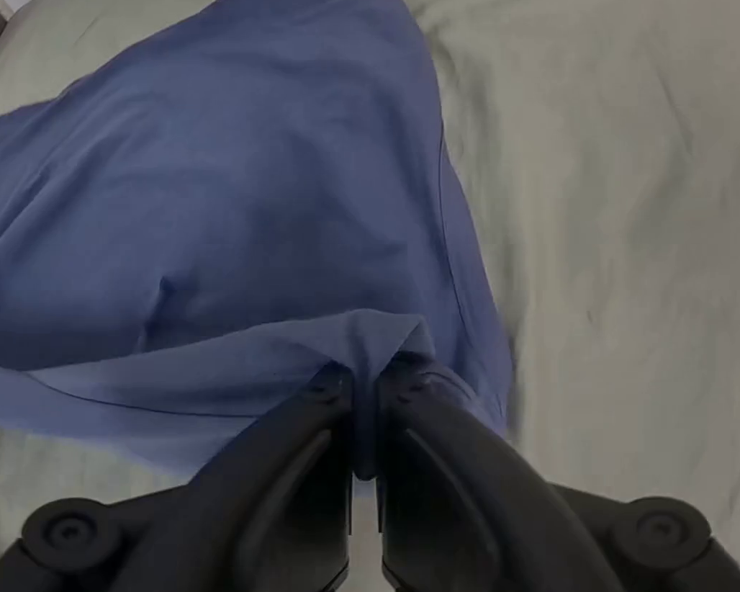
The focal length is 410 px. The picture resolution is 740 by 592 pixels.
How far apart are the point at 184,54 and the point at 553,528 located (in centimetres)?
40.0

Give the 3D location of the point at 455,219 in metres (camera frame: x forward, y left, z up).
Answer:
(0.213, -0.046, 0.040)

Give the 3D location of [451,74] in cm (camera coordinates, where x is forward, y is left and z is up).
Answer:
(25.6, -6.0, 15.4)

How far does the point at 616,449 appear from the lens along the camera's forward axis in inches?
6.83

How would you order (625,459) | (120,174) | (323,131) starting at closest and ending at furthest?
1. (625,459)
2. (323,131)
3. (120,174)

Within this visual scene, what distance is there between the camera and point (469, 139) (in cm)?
23.7

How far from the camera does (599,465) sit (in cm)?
17.3

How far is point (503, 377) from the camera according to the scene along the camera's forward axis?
191 millimetres

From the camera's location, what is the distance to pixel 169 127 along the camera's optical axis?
0.901 feet

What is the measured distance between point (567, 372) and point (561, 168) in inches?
4.71

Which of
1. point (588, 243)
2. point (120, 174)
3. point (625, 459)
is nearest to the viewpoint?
point (625, 459)

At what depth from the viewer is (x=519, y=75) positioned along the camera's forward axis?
24.6 cm

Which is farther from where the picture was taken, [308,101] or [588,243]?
[308,101]

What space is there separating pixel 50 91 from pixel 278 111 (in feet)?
1.34

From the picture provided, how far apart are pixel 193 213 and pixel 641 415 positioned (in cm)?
28.6

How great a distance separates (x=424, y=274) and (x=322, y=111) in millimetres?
132

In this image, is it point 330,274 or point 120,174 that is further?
point 120,174

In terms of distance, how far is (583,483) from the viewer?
0.566 feet

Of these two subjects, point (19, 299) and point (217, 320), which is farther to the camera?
point (19, 299)

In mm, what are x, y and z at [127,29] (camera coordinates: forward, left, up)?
(388, 322, 328)

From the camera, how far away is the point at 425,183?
0.22 m

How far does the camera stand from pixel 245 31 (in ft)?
0.96

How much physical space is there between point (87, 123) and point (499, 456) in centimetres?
41.1
